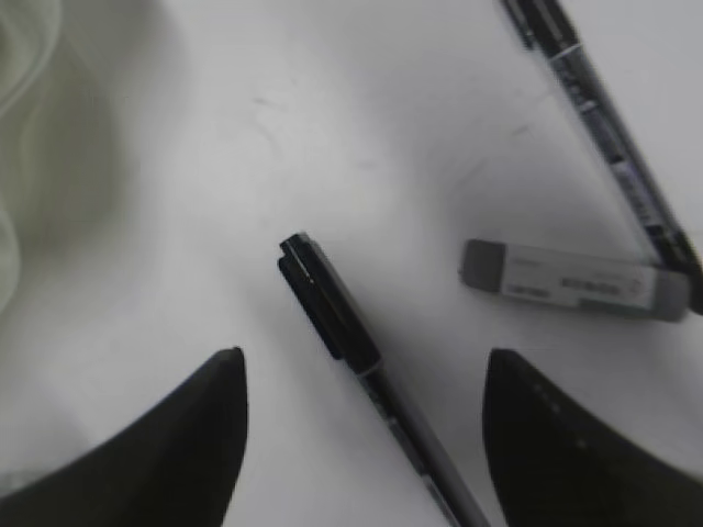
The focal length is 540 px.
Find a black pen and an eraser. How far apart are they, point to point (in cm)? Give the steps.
Black pen: pixel (315, 284), depth ≈ 17.0 cm
Eraser: pixel (513, 271), depth ≈ 16.3 cm
Gap in the image plane ≈ 6.0 cm
Depth gap = 17.0 - 16.3 = 0.7 cm
Distance = √(gap in the image plane² + depth gap²) = √(6.0² + 0.7²) = 6.0 cm
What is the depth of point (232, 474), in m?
0.109
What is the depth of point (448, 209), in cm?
17.3
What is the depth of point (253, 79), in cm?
17.6
